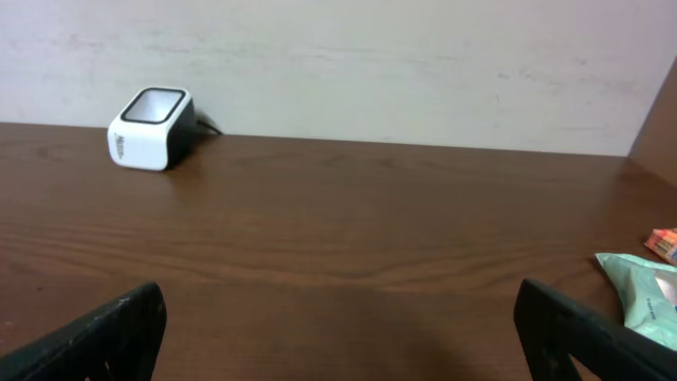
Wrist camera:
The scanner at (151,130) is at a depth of 18 inches.
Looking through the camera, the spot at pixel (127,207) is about 16 inches away.
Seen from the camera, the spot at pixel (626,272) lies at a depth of 13 inches.
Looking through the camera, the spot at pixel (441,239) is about 15 inches away.
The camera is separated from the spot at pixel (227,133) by 24 inches.
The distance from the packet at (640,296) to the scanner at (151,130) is 22 inches.
